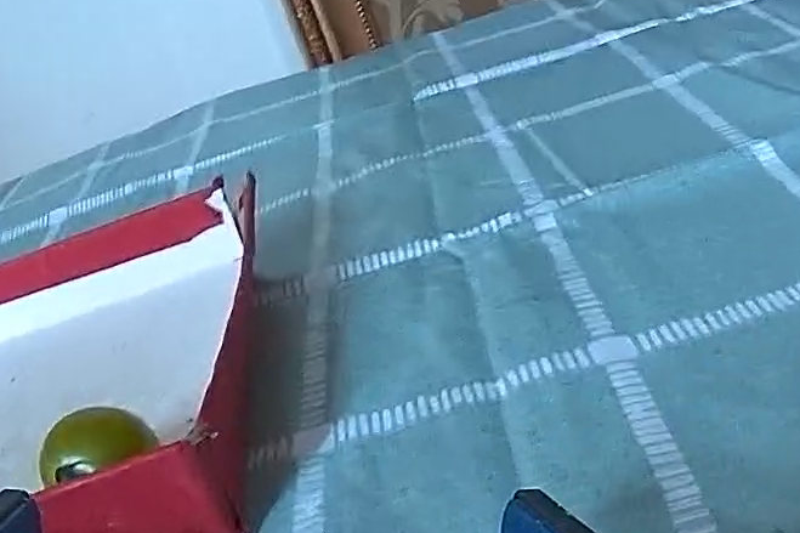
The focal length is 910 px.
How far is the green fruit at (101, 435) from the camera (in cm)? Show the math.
True size ≈ 3.1 cm
Edge pixels: (37, 459), (143, 420)
Apparent size = √((143 - 37)² + (459 - 420)²) = 113 px
Distance = focal length × true size / apparent size = 910 × 3.1 / 113 = 25.0 cm
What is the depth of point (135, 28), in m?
0.94
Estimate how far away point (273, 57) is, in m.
0.98
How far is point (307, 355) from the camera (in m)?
0.30
